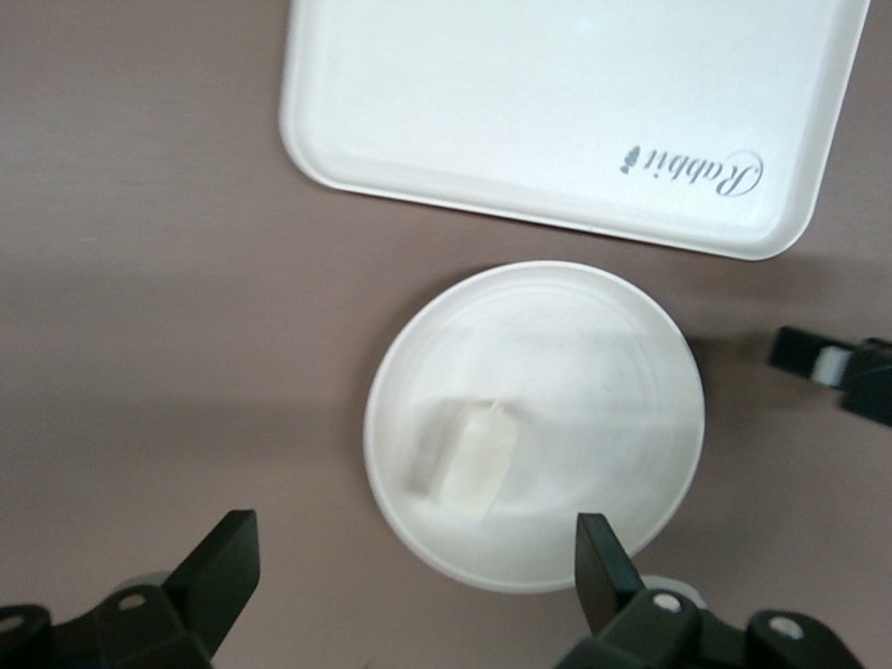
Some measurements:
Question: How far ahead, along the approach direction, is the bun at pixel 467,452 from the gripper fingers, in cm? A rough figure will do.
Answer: approx. 16 centimeters

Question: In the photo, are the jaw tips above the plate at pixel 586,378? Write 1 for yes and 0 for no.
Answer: 0

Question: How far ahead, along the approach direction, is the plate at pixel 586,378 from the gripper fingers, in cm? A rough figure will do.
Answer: approx. 16 centimeters

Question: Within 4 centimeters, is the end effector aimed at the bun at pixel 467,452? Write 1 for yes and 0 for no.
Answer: 1

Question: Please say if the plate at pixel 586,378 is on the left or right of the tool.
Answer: right

